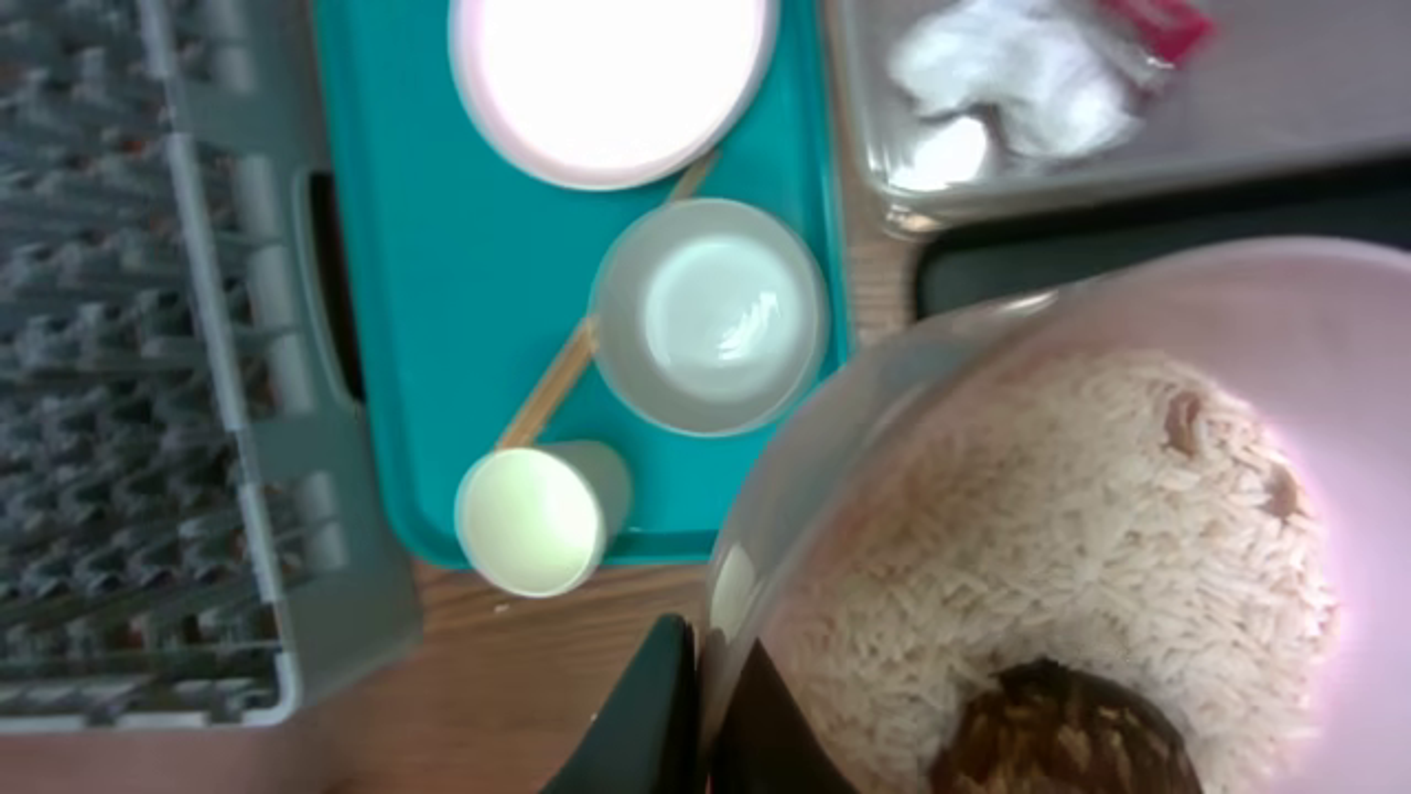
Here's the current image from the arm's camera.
Input: I need the black tray at (1021, 254) at the bowl at (708, 290). Do I move it left or right in the picture?
Output: Left.
Input: To put the cup at the black tray at (1021, 254), which way in the frame must it move? Answer with up or down.
Output: Up.
Input: Is the bowl at (708, 290) too wide for the jaws at an opening of 5 cm?
Output: Yes.
Input: To drag the bowl at (708, 290) across to the cup, does it go up or down in the image?
Output: Down.
Input: With the cup as the goal, is the required motion of the black tray at (1021, 254) to the left or to the right in the image?
Output: Left.
